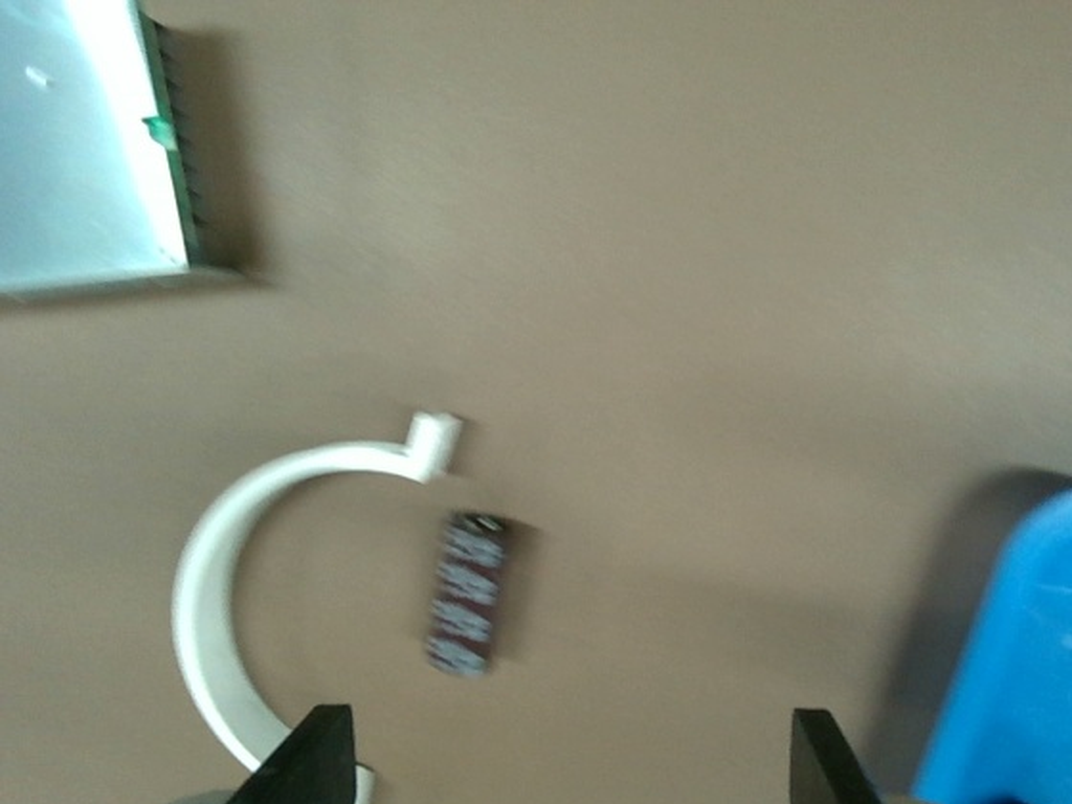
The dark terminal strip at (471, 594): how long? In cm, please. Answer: 6.5cm.
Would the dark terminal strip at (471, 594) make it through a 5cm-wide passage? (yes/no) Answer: Yes.
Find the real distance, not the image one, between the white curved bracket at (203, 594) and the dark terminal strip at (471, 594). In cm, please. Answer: 12.0cm.
